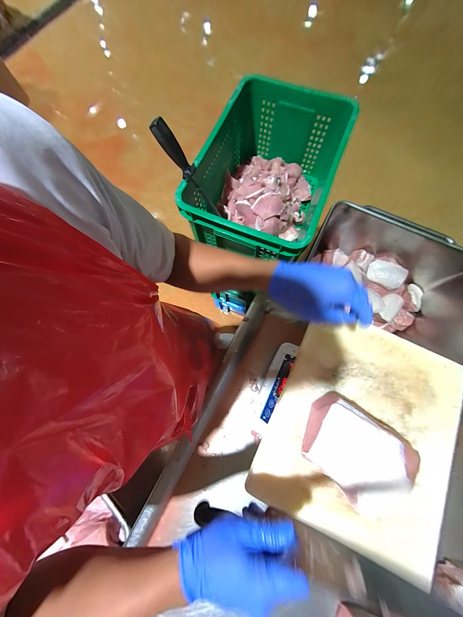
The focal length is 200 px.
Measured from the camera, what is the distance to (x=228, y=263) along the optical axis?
307mm

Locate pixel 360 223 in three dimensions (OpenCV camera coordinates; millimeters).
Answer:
(614, -407, 958)

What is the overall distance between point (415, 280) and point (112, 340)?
1.445 meters

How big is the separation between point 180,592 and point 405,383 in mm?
459

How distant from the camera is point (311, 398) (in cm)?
37.9

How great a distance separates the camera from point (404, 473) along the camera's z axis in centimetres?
30.5

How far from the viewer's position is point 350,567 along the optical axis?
191 mm

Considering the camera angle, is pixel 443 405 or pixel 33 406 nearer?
pixel 33 406

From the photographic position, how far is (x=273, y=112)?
2.215ft

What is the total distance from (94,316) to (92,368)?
42 millimetres

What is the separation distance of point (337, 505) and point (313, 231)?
1.757 ft

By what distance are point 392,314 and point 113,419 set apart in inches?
48.48

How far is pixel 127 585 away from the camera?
0.727 ft

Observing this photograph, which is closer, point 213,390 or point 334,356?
point 334,356

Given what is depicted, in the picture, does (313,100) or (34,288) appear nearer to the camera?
(34,288)

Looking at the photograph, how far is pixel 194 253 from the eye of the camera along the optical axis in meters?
0.338

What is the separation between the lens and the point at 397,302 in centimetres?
101.9

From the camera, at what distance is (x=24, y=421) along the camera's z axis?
126 millimetres

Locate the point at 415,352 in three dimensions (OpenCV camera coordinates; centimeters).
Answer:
(37.1, 8.8, 40.4)

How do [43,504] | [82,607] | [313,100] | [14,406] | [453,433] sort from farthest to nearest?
[313,100] → [453,433] → [82,607] → [43,504] → [14,406]

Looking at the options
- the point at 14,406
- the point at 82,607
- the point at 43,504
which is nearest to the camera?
the point at 14,406

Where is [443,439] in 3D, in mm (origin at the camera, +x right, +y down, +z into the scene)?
(387, 239, 366)

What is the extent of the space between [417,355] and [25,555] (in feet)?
1.922
